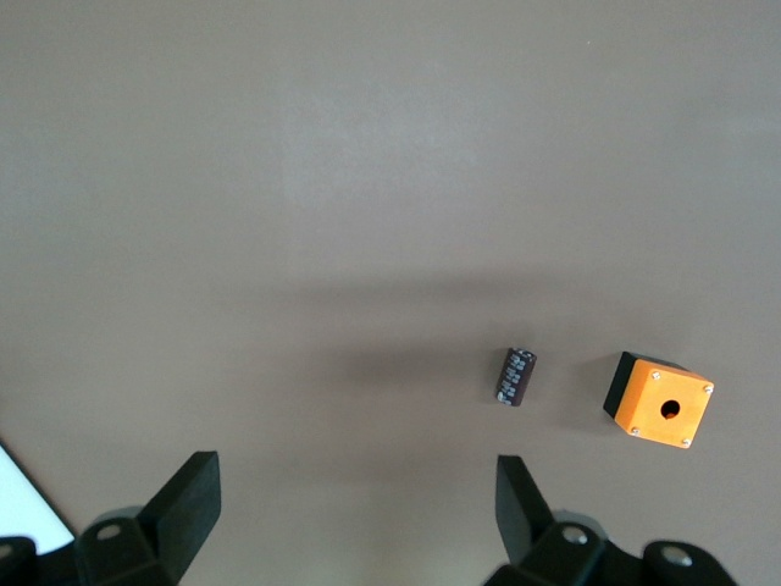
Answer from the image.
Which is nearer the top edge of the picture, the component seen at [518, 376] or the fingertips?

the component seen at [518, 376]

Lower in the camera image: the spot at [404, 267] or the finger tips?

the finger tips

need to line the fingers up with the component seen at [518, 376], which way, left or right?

right

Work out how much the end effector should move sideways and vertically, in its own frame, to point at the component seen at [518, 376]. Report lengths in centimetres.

right: 15.4 centimetres, down: 7.4 centimetres

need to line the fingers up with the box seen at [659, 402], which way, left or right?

right

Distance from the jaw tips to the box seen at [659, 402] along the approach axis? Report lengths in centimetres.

32.4 centimetres

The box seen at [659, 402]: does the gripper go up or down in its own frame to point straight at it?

down

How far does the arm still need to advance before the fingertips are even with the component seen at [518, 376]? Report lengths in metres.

0.358 metres

